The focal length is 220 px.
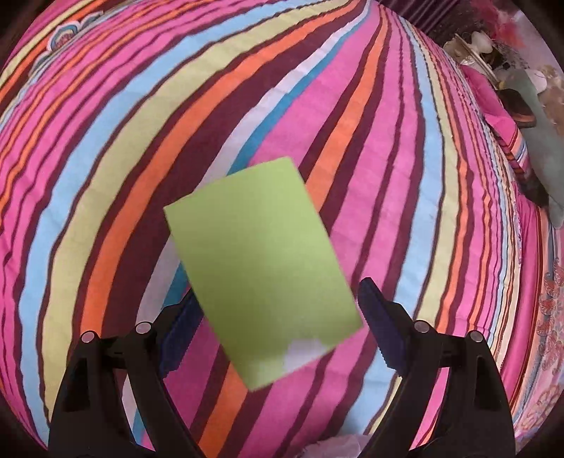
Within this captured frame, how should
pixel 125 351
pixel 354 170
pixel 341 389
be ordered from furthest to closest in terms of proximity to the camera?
pixel 354 170 → pixel 341 389 → pixel 125 351

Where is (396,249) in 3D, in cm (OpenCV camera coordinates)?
(8.7, 1.5, 14.8)

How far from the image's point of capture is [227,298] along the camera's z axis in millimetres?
70

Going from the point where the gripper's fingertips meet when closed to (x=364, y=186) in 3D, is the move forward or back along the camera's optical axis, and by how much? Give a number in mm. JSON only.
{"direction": "forward", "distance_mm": 21}

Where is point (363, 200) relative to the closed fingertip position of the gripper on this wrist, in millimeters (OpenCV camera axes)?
(59, -55, 18)

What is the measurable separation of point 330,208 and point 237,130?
81 millimetres

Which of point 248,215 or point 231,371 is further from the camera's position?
point 231,371

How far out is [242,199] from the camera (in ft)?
0.25

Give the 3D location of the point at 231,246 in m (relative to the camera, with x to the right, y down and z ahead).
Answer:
(-0.017, 0.006, 0.073)

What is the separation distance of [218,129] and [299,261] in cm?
10.6

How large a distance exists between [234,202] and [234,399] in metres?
0.12

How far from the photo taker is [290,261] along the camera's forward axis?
78mm

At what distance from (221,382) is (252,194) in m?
0.11

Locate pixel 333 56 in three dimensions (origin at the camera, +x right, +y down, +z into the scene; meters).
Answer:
(0.060, -0.199, 0.185)

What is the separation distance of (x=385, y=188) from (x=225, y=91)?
0.15 metres

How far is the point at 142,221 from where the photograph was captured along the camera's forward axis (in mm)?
108

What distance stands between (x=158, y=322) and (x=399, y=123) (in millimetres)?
255

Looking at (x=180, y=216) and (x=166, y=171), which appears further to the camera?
(x=166, y=171)

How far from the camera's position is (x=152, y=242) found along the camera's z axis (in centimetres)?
10.7

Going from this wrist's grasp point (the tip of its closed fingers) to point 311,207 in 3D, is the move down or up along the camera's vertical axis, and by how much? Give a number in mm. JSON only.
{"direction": "up", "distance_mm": 44}

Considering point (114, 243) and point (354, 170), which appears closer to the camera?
point (114, 243)

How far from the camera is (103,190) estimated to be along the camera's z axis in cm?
10.3

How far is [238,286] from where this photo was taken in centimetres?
7.2

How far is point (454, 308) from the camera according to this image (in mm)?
160

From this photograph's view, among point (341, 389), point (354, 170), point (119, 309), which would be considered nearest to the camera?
point (119, 309)

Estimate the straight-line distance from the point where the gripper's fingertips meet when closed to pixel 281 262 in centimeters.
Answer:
5.8

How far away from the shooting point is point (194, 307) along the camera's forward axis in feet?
0.29
